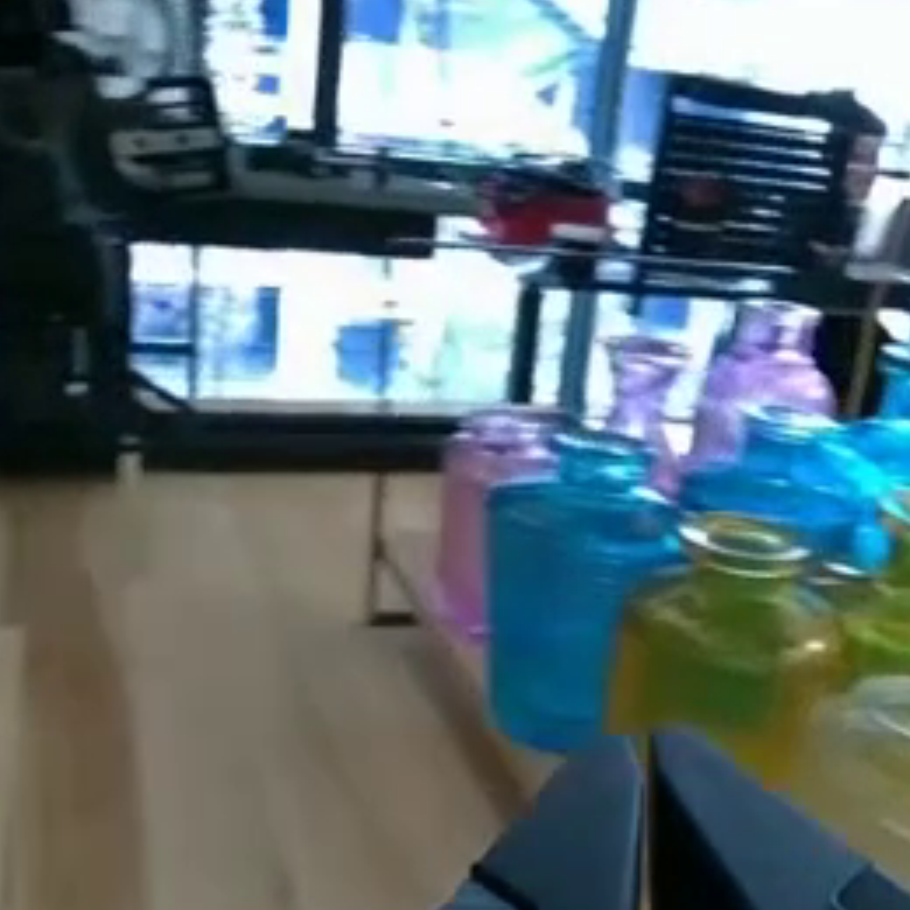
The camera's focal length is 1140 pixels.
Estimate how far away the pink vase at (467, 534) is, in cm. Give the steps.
Physical size ≈ 9.0 cm
Opposite edges: (437, 607), (521, 407)
Size in the image = √((521 - 437)² + (607 - 407)²) = 217 px
Depth = focal length · physical size / size in the image = 1140 · 9.0 / 217 = 47.3 cm
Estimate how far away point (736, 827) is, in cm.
8.1
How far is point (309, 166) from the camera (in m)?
1.125
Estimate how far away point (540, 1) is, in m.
3.525
